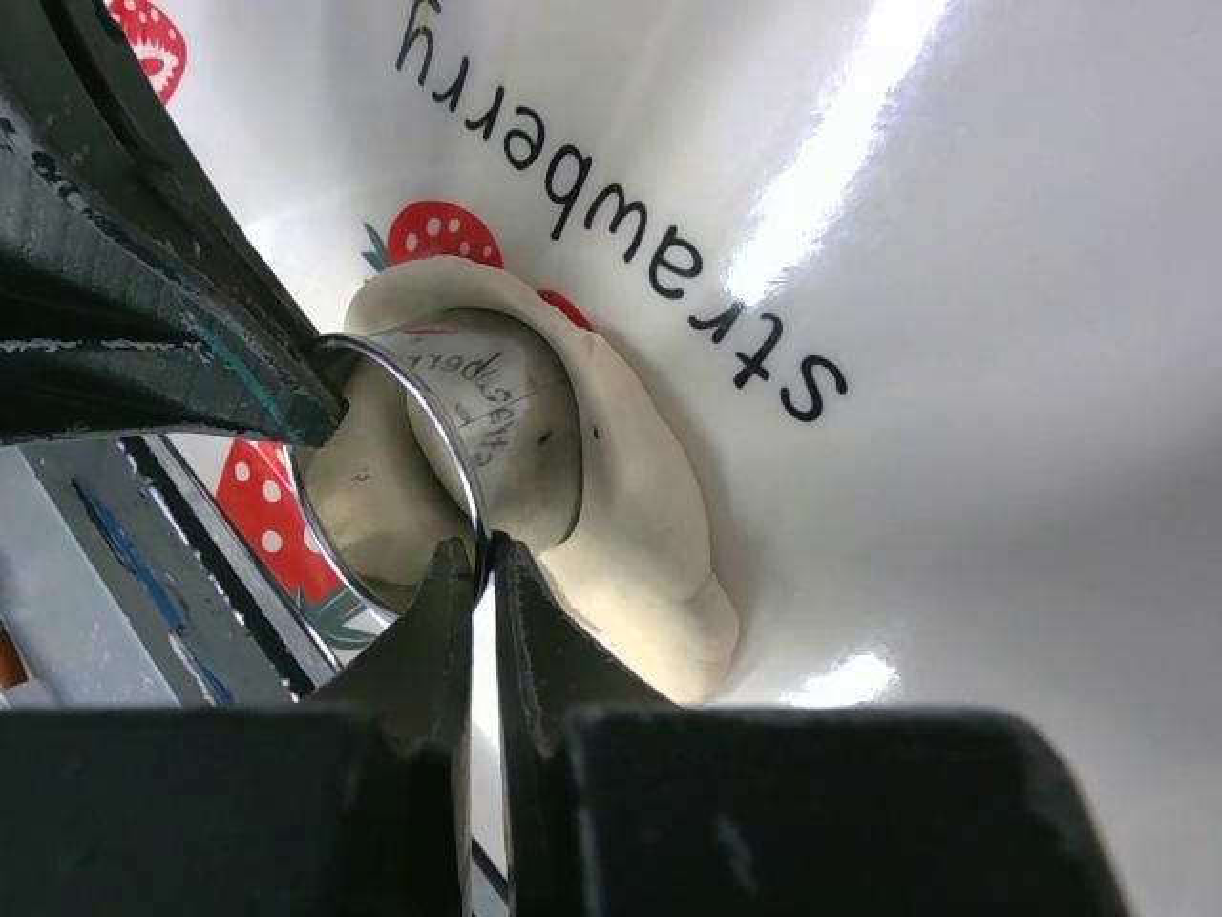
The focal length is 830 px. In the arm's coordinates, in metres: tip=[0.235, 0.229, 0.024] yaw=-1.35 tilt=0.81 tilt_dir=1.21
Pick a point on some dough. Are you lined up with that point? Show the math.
Dough: at (631, 564)
Where the gripper would land if lowered vertically: (552, 519)
Gap right in the picture ≈ 0.018 m
Gap up in the picture ≈ -0.003 m
Picture right, in the arm's axes = (cos(yaw), sin(yaw)) = (cos(-1.35), sin(-1.35)) = (0.219, -0.976)
Picture up, in the arm's axes = (-sin(yaw), cos(yaw)) = (0.976, 0.219)
Move = gap right × picture right + gap up × picture up = 0.018 × (0.219, -0.976) + (-0.003) × (0.976, 0.219) = (0.001, -0.018) m
Goal = tip + move = (0.235, 0.229) + (0.001, -0.018) = (0.236, 0.211) m
Length of the move = √(0.001² + (-0.018)²) = 0.018 m
Lined up (within 0.02 m)? 0.018 < 0.02, so yes
